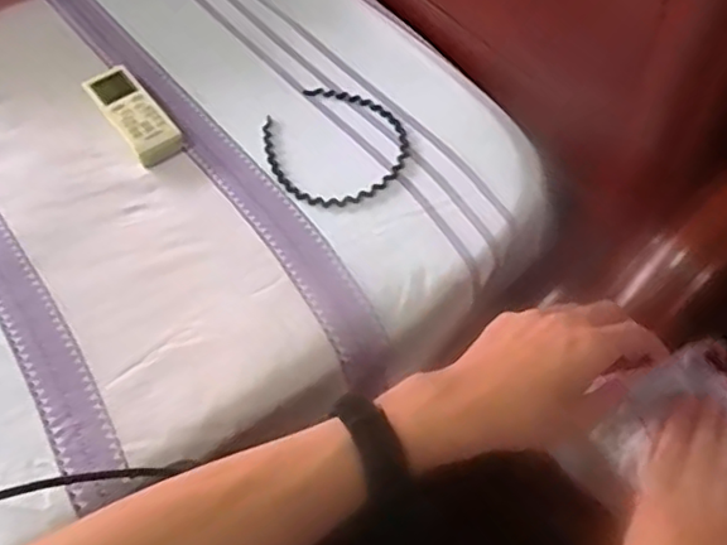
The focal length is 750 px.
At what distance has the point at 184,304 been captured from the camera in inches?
23.73

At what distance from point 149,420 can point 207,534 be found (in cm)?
19.8

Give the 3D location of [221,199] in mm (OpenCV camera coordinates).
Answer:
(-123, -63, 659)

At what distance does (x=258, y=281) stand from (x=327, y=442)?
0.229 meters

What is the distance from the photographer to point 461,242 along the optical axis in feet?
1.954

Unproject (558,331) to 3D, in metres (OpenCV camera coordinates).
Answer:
(0.118, 0.035, 0.449)

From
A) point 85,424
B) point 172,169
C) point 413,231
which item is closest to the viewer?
point 85,424

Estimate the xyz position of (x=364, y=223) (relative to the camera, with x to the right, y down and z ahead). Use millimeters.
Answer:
(1, -41, 632)

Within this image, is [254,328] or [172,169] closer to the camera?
[254,328]

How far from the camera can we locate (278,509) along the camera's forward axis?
37.7cm

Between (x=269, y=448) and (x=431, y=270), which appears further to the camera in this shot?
(x=431, y=270)

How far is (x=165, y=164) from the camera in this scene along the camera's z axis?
68.8cm

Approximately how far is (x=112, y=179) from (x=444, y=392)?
403mm

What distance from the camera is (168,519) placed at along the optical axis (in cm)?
36.6

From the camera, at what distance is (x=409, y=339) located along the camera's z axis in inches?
23.06

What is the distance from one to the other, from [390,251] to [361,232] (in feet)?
0.111

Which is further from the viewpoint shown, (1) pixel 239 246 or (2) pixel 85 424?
(1) pixel 239 246

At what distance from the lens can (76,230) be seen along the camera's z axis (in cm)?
65.4

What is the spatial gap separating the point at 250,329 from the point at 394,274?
11.9cm

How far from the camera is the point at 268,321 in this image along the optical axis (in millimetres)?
579

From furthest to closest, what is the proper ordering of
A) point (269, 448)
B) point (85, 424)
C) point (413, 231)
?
point (413, 231), point (85, 424), point (269, 448)

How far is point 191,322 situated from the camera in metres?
0.593

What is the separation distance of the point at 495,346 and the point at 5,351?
15.28 inches
